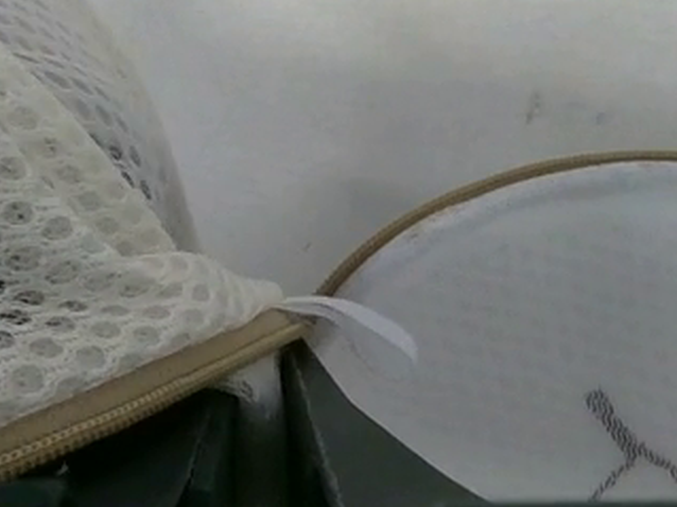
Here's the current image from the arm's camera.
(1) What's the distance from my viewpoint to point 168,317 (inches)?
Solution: Its depth is about 4.4 inches.
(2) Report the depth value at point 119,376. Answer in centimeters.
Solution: Roughly 10.2 centimeters from the viewpoint.
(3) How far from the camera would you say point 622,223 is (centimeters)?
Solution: Maybe 17.2 centimeters.
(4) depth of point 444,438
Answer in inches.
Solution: Its depth is about 7.8 inches.
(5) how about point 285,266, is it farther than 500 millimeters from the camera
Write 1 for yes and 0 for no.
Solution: 0
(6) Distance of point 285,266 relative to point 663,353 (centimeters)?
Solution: My estimate is 10.2 centimeters.
